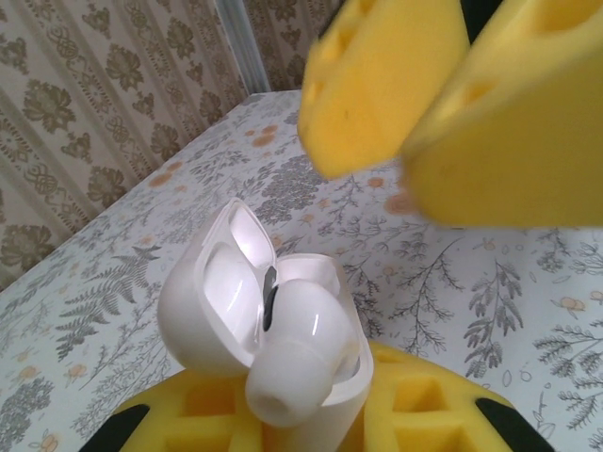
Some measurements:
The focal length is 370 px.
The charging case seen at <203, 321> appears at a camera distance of 5.3 centimeters.
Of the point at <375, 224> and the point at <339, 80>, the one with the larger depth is the point at <375, 224>.
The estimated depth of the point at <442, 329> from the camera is 26.9 centimeters.
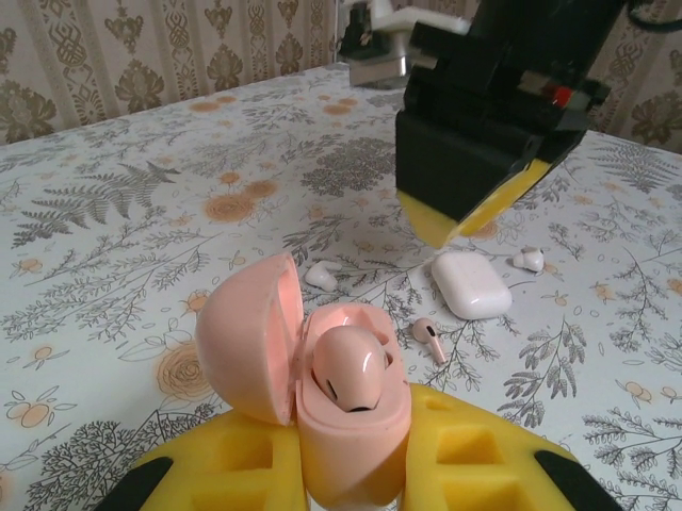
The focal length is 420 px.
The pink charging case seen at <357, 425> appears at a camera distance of 6.4 centimeters.
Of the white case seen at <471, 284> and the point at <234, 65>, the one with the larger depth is the point at <234, 65>.
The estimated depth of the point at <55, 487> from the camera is 18.4 centimeters.
